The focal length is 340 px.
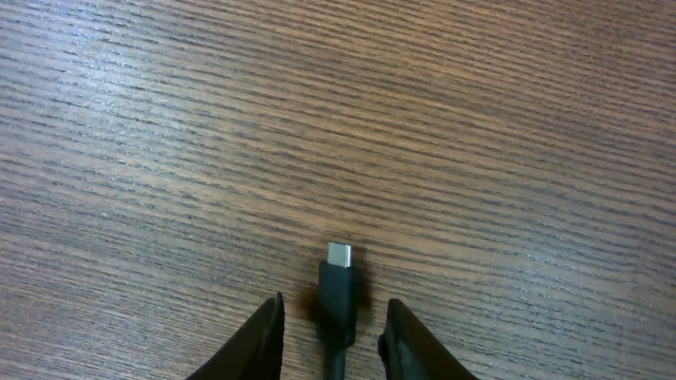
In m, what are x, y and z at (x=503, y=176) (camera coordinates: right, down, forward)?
(0.052, -0.004, 0.105)

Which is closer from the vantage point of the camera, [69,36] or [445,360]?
[445,360]

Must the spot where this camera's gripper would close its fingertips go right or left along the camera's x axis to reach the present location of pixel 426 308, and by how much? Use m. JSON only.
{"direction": "right", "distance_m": 0.029}

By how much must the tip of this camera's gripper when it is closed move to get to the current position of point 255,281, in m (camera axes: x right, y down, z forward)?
(-0.024, -0.006, 0.011)

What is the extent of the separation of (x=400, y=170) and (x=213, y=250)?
2.45 inches

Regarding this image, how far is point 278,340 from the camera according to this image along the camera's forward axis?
0.291 ft

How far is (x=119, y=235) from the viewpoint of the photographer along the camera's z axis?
105 mm

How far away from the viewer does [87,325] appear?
0.346 ft

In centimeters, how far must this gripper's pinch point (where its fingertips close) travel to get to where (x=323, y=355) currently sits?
2.1

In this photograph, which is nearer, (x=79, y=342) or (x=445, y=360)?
(x=445, y=360)

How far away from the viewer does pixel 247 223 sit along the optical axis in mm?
105

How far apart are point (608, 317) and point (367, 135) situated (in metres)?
0.10

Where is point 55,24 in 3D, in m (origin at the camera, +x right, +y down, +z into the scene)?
(-0.085, -0.050, 0.103)

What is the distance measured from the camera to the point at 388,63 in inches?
4.08

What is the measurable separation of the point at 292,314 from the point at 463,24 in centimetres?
10.3

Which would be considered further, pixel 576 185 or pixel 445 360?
pixel 576 185

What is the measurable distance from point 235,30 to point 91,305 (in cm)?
9.6

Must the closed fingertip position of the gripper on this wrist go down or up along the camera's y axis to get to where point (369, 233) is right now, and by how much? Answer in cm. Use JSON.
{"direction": "up", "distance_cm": 2.1}

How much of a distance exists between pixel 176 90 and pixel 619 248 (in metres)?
0.14

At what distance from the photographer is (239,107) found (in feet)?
0.34

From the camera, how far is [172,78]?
0.10 m

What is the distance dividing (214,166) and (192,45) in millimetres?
37

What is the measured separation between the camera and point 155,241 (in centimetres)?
10.5

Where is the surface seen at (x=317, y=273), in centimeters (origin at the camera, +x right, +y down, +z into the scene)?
(-0.5, 2.6, 10.5)

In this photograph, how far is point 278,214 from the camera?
10.5 cm
